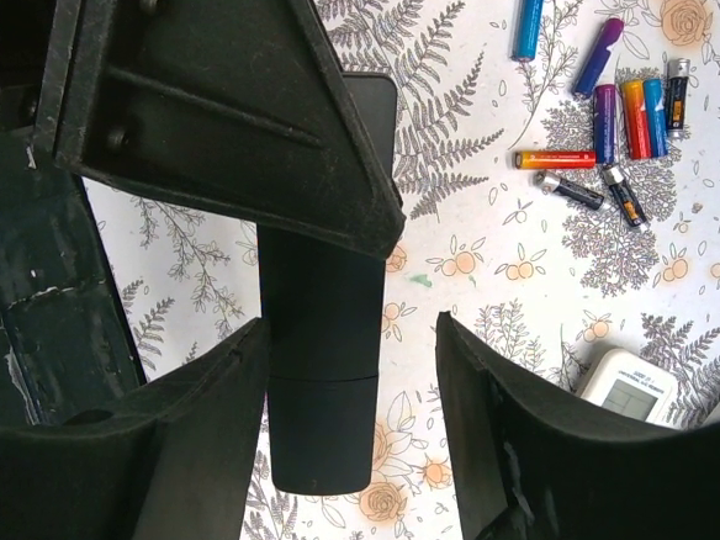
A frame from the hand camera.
Depth estimate for the slim black bar-shaped remote at (321, 371), please. Use a full sentence.
The camera is separated from the slim black bar-shaped remote at (321, 371) by 154 mm.
Based on this photo, what's the distance between the spot at pixel (335, 106) and the slim black bar-shaped remote at (321, 371)? Use a full sentence.
Between the spot at pixel (335, 106) and the slim black bar-shaped remote at (321, 371), the distance is 82 mm.
Let me know the depth of the spot at pixel (491, 265). Use a full sentence.
The camera sees the spot at pixel (491, 265) at a depth of 283 mm.
Could you figure out which of the spot at pixel (715, 376) and the spot at pixel (483, 471) is farther away? Use a full sentence.
Measured from the camera, the farther of the spot at pixel (715, 376) and the spot at pixel (483, 471) is the spot at pixel (715, 376).
closer to camera: the spot at pixel (335, 106) or the spot at pixel (311, 499)? Use a full sentence.
Out of the spot at pixel (335, 106) and the spot at pixel (311, 499), closest to the camera is the spot at pixel (335, 106).
What's the z-distance of the spot at pixel (684, 42) from the camera? Use a full sentence.
From the lens, the spot at pixel (684, 42) is about 271 mm away.
the depth at the spot at pixel (424, 413)? Use a full sentence.
The spot at pixel (424, 413) sits 294 mm from the camera.
